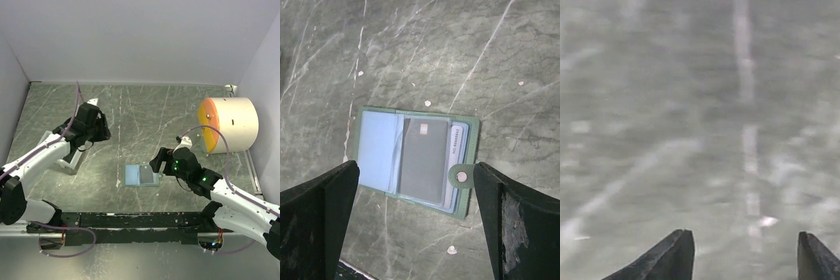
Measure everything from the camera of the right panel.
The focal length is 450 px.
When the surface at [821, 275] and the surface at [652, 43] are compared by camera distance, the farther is the surface at [652, 43].
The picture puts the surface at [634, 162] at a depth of 28 cm.
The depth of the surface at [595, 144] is 27 cm.
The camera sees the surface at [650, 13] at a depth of 28 cm.
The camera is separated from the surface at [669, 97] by 28 cm.
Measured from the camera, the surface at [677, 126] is 28 cm away.
